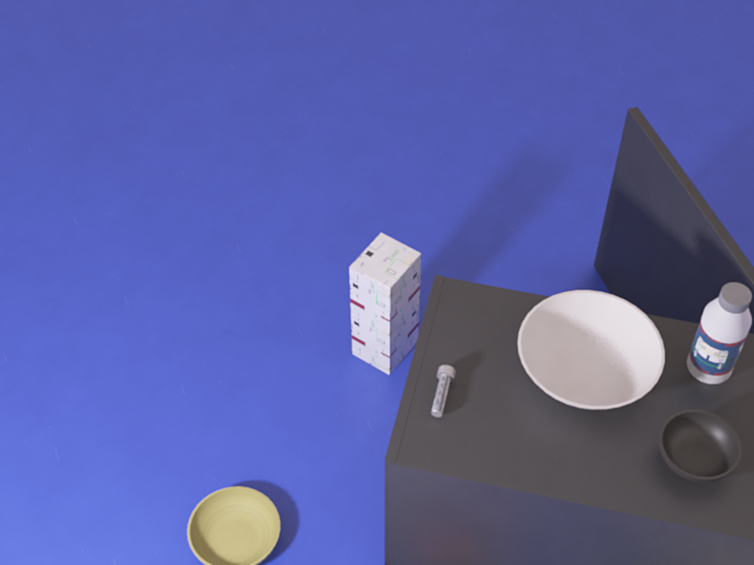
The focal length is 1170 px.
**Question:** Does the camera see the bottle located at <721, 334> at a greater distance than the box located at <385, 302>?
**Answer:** no

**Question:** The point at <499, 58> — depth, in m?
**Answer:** The depth is 2.07 m.

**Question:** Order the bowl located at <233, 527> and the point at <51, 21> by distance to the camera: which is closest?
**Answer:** the bowl located at <233, 527>

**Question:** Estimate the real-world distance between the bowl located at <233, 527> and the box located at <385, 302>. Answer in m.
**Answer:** That's roughly 0.35 m.

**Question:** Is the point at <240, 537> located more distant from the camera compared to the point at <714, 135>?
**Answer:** no

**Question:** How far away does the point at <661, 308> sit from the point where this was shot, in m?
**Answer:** 1.58 m or so.

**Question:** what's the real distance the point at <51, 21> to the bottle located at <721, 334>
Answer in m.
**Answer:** ~1.44 m

